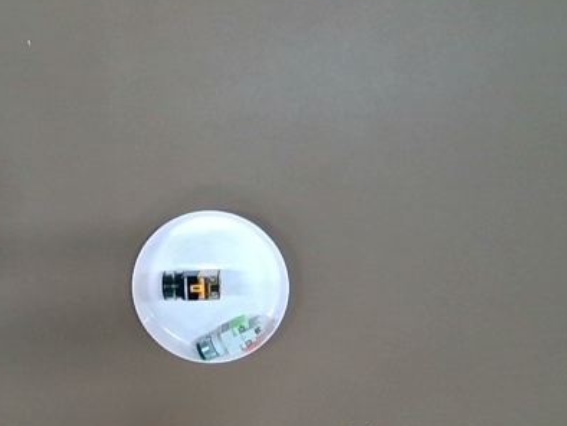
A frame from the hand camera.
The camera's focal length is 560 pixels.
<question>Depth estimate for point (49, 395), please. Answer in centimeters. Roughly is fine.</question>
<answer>66 centimeters from the camera.</answer>
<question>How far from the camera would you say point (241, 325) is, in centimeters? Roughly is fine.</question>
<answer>It's 65 centimeters away.</answer>
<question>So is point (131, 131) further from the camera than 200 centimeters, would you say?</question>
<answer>no</answer>
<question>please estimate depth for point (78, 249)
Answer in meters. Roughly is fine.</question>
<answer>It's about 0.65 meters away.</answer>
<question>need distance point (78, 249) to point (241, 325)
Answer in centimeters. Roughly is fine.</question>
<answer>The distance is about 22 centimeters.</answer>
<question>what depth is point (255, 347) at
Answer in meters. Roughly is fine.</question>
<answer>Roughly 0.65 meters.</answer>
